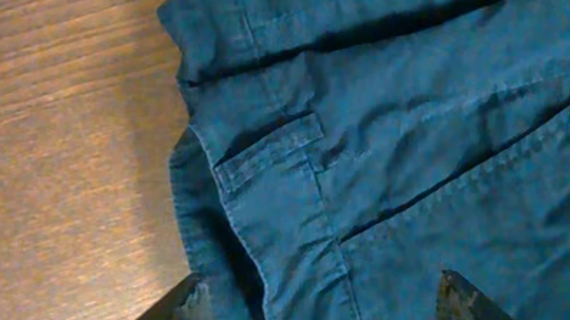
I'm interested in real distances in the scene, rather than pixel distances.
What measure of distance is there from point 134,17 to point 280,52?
73mm

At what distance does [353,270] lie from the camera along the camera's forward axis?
0.223 m

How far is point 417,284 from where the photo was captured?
0.732 feet

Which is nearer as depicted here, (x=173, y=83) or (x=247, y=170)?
(x=247, y=170)

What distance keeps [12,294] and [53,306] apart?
20 millimetres

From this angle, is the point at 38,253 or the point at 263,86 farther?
the point at 38,253

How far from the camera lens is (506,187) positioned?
0.732 feet

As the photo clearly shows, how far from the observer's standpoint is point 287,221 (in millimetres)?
212

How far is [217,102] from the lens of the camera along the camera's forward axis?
20.1 centimetres

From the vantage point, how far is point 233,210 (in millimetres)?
204

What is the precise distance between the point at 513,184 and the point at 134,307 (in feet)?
0.653

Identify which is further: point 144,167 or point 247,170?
point 144,167

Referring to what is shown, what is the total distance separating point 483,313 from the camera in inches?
2.85

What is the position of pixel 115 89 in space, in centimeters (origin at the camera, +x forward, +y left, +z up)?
(22.9, 8.1, 3.4)

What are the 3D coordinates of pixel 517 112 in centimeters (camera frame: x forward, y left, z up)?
(22.1, -11.6, 2.3)

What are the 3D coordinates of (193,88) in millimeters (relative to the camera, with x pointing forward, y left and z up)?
(208, 40, 32)

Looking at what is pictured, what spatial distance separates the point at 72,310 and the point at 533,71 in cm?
25.6

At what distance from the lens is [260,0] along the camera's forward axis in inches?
8.14

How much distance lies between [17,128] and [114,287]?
89 mm

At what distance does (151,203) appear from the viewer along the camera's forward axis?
0.238 meters

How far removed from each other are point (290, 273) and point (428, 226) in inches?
2.74
